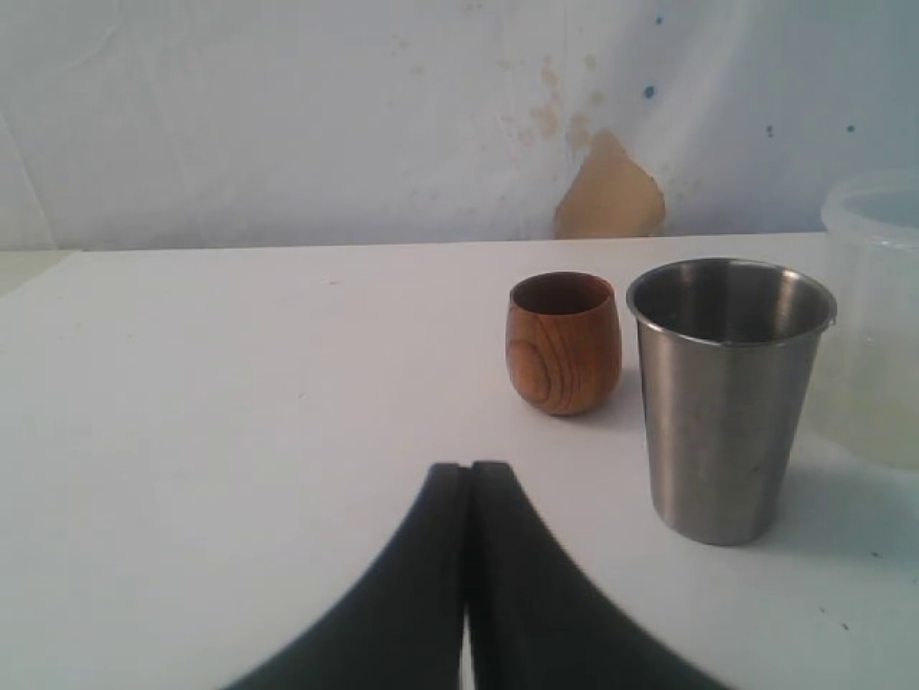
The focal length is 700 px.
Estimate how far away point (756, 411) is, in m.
0.293
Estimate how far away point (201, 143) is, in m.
0.752
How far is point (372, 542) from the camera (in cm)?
36.3
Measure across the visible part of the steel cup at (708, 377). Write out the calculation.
Physical span ≈ 13.3 cm
Endpoints: (664, 520), (744, 261)
Span in pixels = sqrt((744 - 664)^2 + (520 - 261)^2) = 271 px
